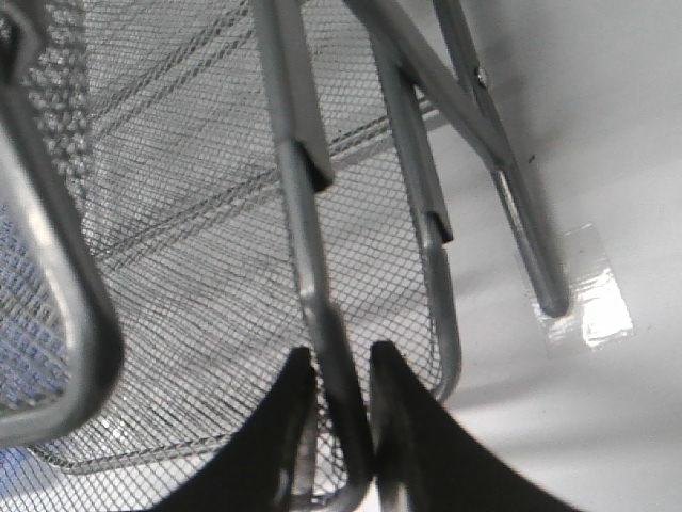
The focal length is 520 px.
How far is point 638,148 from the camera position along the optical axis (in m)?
0.187

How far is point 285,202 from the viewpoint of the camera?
9.8 centimetres

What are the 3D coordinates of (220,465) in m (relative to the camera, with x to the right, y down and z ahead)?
(-0.016, 0.030, 0.071)

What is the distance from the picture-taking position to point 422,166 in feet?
0.501

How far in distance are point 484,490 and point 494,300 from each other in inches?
6.03

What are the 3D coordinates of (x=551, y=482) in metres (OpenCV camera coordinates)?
(0.076, 0.085, 0.189)

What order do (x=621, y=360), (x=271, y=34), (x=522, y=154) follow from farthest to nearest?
(x=522, y=154)
(x=621, y=360)
(x=271, y=34)

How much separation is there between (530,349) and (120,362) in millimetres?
164

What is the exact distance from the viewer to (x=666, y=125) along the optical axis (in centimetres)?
18.3

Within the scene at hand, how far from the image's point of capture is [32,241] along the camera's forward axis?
6.2 centimetres

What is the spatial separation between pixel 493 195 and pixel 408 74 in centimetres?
7.7

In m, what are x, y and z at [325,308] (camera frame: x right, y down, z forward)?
(-0.002, 0.011, 0.092)

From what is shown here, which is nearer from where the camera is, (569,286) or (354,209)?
(569,286)

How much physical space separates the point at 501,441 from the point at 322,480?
77 mm

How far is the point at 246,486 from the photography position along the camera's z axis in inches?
2.57

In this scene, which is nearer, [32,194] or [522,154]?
[32,194]

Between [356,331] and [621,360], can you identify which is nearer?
[621,360]

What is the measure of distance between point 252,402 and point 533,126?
0.182 m

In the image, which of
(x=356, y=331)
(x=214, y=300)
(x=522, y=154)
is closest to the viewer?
(x=522, y=154)

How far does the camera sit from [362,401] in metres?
0.101

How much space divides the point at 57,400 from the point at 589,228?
0.582 ft

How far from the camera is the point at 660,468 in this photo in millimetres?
172

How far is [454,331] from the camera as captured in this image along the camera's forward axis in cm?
15.8
